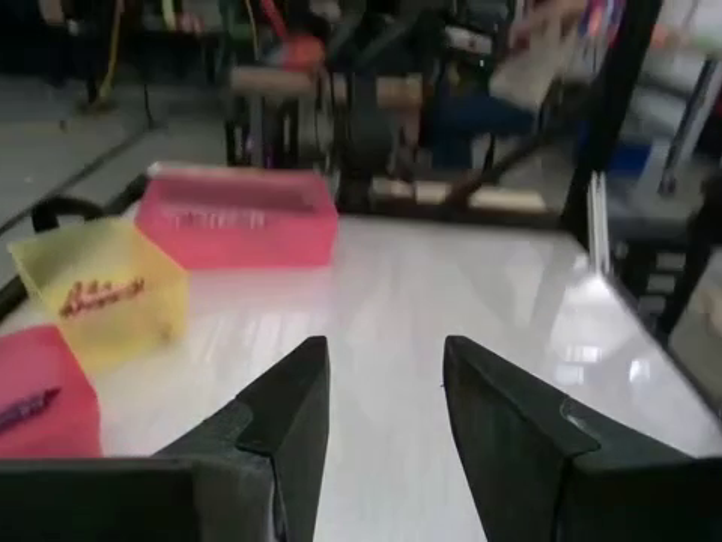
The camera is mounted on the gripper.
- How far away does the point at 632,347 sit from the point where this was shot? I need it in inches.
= 22.1
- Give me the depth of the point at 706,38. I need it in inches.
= 112.9
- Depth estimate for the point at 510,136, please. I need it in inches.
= 84.5
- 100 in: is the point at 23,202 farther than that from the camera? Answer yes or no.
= no
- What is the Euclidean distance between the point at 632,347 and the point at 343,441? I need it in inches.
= 14.2
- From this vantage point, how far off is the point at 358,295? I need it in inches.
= 23.5
